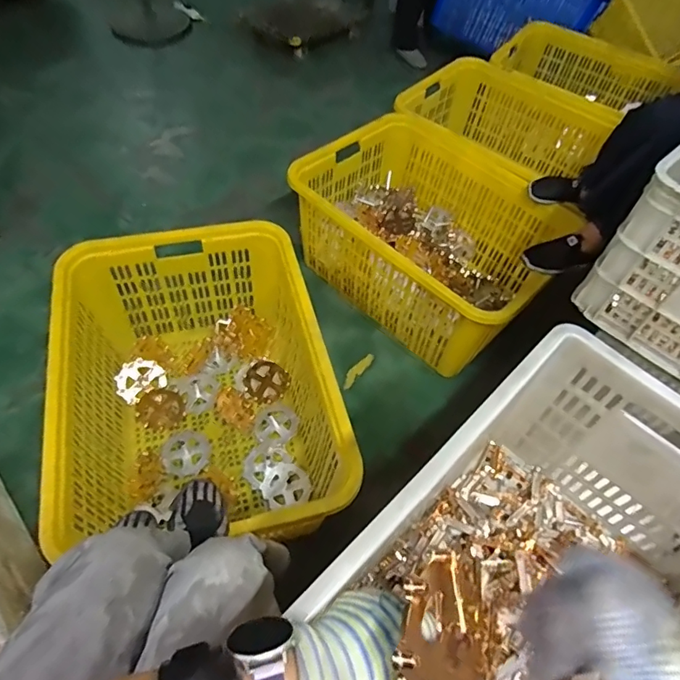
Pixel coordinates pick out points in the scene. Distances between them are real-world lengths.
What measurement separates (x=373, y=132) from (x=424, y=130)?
17.4 centimetres

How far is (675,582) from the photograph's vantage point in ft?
1.912

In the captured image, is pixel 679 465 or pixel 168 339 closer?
pixel 679 465

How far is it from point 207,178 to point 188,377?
0.991 metres

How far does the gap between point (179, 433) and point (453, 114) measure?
1664 millimetres

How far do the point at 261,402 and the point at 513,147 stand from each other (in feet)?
4.961

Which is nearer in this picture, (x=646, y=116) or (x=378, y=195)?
(x=646, y=116)

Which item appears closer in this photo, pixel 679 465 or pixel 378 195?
pixel 679 465

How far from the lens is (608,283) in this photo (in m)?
0.801

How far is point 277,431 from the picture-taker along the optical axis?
1358 millimetres

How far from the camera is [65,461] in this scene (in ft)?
3.060

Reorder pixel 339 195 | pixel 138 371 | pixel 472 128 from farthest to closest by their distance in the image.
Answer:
pixel 472 128 → pixel 339 195 → pixel 138 371

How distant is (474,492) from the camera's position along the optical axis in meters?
0.645

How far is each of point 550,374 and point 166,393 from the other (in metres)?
1.102

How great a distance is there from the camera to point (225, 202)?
1.960 m

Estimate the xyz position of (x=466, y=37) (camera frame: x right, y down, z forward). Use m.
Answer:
(0.622, -1.483, 2.386)

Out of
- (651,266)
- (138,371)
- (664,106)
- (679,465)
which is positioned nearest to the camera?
(679,465)

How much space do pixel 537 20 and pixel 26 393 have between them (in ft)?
8.401

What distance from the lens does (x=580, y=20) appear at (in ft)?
7.131

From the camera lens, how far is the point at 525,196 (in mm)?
1508

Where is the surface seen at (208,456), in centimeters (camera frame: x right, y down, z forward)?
(-35.8, 31.8, 132.9)

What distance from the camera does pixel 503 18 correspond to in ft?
7.395

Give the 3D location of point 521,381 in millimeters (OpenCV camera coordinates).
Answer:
(177, 40, 476)
